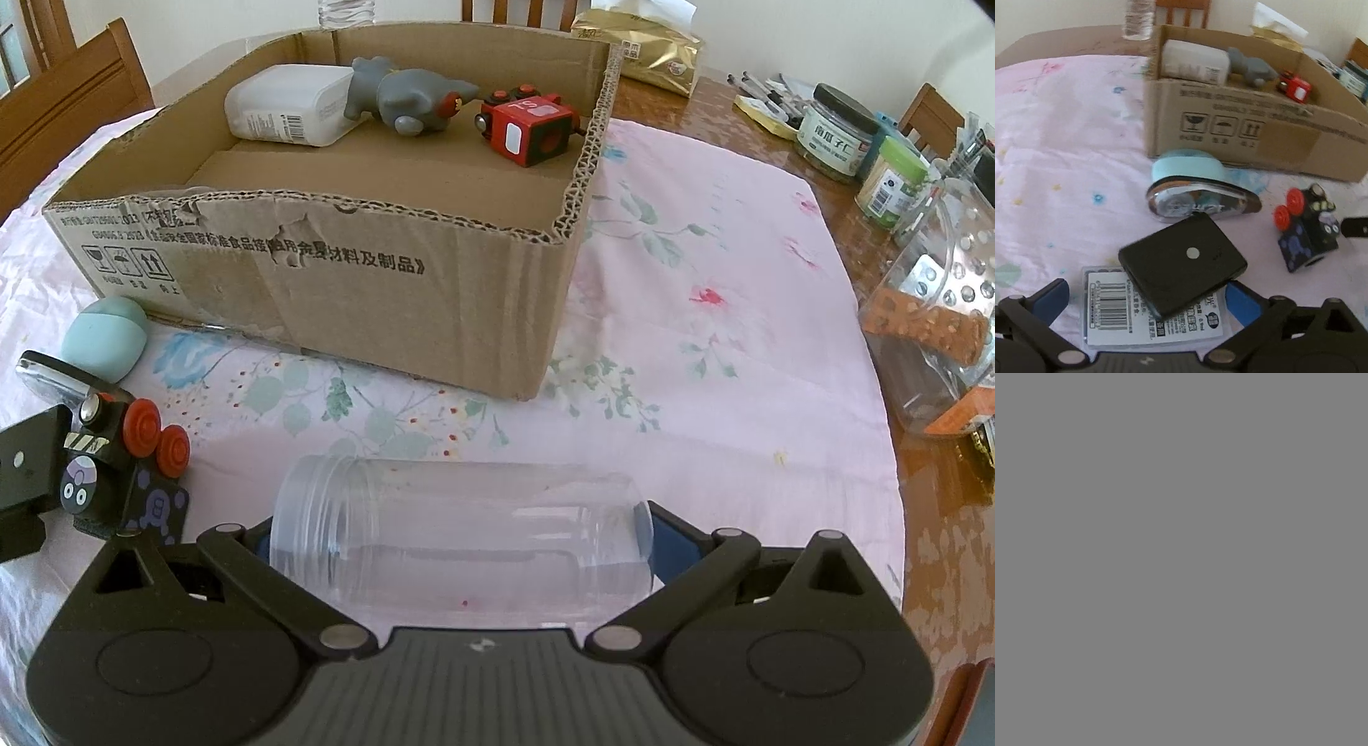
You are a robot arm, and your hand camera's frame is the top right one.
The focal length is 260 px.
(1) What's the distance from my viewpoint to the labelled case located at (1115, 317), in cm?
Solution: About 14.5 cm
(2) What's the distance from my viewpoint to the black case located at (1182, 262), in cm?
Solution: About 15.2 cm
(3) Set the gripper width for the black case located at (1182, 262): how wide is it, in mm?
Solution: About 66 mm
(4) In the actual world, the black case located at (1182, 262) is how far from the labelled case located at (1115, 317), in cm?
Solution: About 5.2 cm
